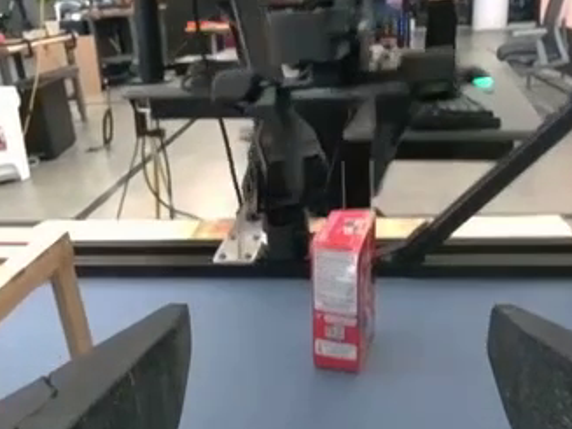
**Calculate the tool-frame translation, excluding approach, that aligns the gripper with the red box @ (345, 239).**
33 millimeters to the right / 108 millimeters down

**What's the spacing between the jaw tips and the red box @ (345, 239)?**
around 350 millimeters

